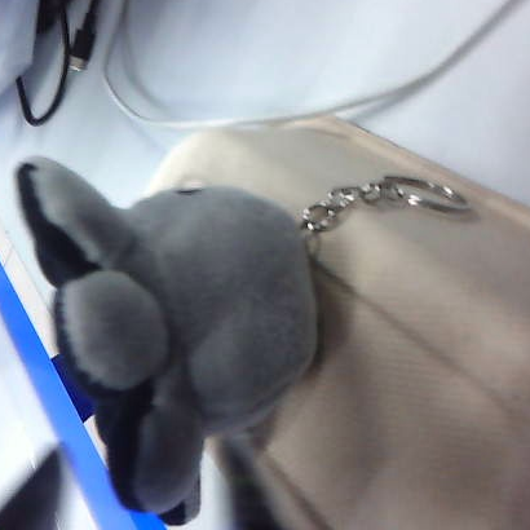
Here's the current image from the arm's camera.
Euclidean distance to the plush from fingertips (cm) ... 2.5
